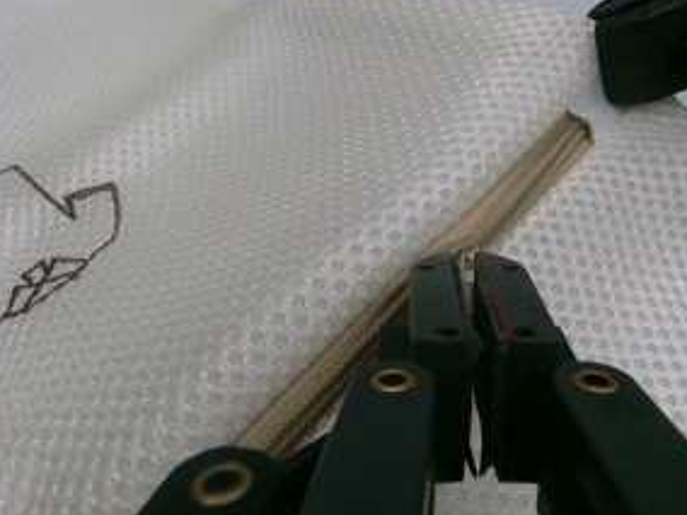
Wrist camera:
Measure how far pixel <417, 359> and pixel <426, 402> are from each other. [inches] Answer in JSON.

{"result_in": 0.5}

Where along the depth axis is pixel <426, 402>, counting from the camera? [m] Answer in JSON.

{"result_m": 0.065}

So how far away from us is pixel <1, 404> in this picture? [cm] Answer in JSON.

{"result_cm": 12.7}

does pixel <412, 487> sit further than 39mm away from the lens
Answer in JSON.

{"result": true}

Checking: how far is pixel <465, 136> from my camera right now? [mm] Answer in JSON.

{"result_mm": 124}

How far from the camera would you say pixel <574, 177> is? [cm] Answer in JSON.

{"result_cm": 13.3}

